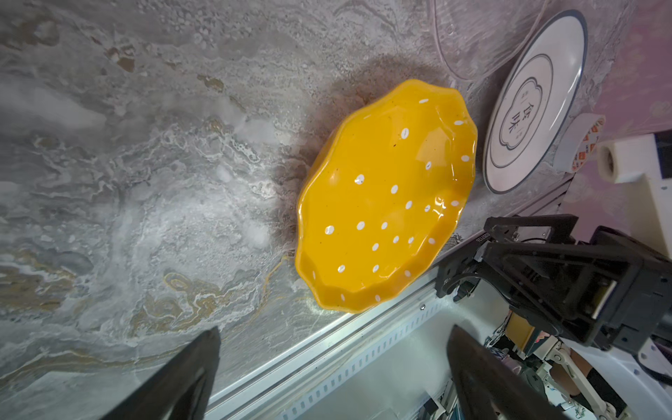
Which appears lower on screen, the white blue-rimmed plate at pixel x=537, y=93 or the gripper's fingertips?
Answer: The gripper's fingertips.
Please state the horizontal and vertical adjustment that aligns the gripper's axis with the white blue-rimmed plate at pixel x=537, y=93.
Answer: 24.6 cm to the right and 7.4 cm up.
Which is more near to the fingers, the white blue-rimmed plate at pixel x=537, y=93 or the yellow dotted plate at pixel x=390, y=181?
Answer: The yellow dotted plate.
